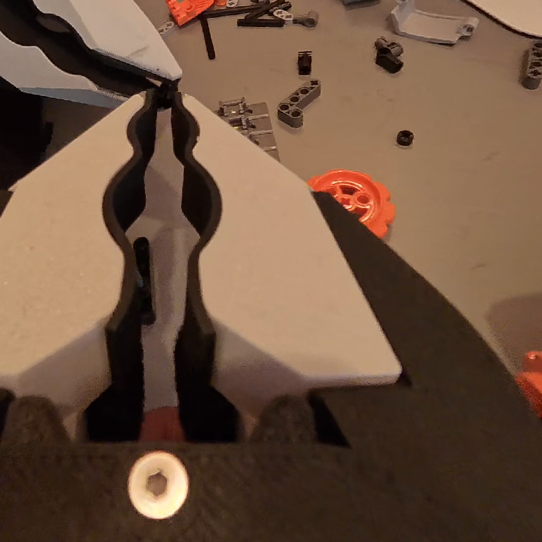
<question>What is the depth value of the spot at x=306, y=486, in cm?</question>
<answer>In this image, the depth of the spot at x=306, y=486 is roughly 5.8 cm.</answer>
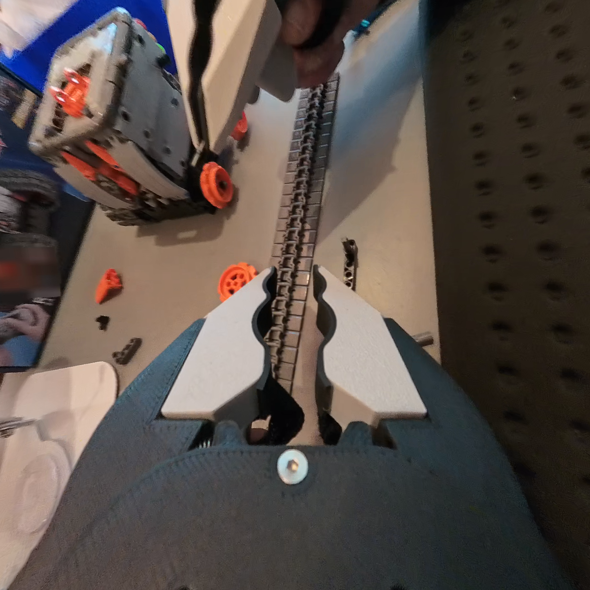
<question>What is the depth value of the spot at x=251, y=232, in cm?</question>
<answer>In this image, the depth of the spot at x=251, y=232 is roughly 23.4 cm.</answer>
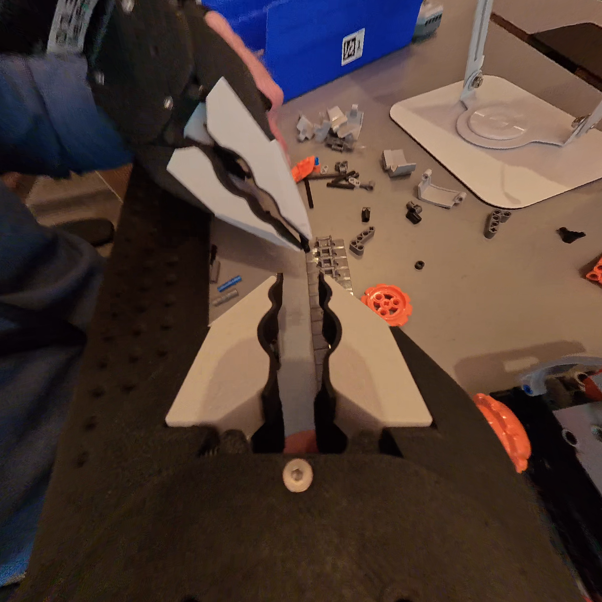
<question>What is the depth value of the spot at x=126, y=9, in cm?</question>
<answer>In this image, the depth of the spot at x=126, y=9 is roughly 13.1 cm.</answer>
